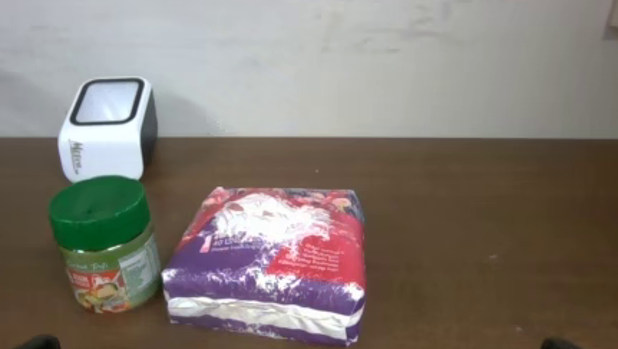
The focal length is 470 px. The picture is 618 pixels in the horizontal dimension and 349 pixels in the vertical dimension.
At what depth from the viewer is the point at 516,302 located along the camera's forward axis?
13.75 inches

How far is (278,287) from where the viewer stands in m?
0.292

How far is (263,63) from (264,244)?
0.342m

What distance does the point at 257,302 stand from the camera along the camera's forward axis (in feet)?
0.980

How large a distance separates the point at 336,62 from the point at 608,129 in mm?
367

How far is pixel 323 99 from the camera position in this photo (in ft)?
2.006

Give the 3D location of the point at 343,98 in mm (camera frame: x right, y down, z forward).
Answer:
(44, -98, 609)

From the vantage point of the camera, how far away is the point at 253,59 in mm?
590

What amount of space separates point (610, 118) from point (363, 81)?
32.2 cm

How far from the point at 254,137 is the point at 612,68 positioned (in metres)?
0.455

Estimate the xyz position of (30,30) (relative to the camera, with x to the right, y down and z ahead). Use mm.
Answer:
(-353, -182, 582)

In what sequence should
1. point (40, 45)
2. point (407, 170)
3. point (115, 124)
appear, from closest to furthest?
1. point (115, 124)
2. point (407, 170)
3. point (40, 45)

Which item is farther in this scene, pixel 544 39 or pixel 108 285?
pixel 544 39

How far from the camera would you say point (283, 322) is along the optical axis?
0.306 m

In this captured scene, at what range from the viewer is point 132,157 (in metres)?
0.504

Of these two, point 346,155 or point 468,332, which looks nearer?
point 468,332

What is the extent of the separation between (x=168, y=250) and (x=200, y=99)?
267mm

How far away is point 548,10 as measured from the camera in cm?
55.2

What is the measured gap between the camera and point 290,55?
586mm

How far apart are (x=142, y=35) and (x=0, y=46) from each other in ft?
0.629

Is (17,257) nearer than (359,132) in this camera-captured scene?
Yes

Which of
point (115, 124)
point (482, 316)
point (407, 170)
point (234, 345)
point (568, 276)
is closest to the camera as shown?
point (234, 345)

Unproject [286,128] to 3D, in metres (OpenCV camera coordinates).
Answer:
(-0.031, -0.062, 0.631)
